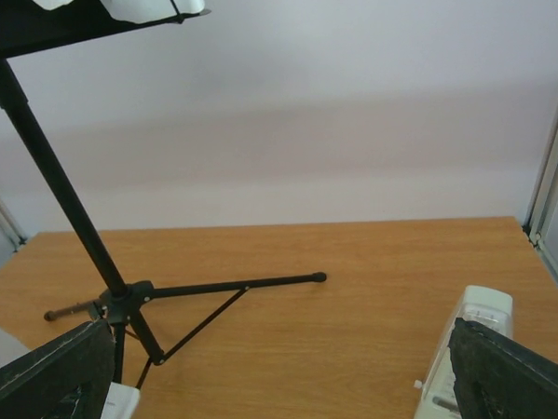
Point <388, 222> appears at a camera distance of 29.5 inches.
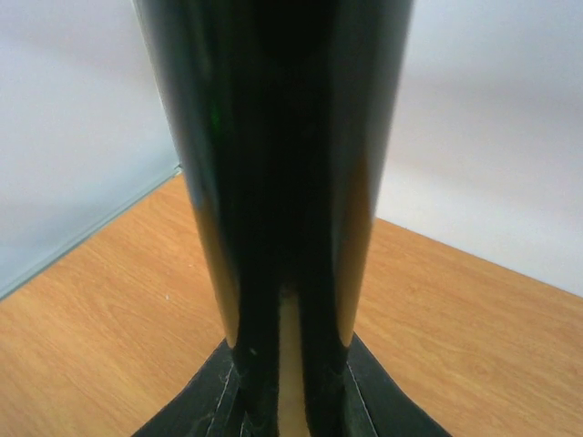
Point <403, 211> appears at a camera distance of 22.7 inches.
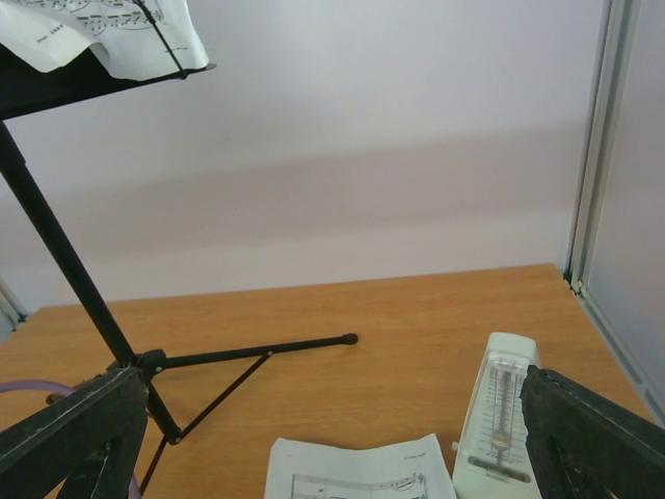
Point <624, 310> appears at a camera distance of 23.8 inches.
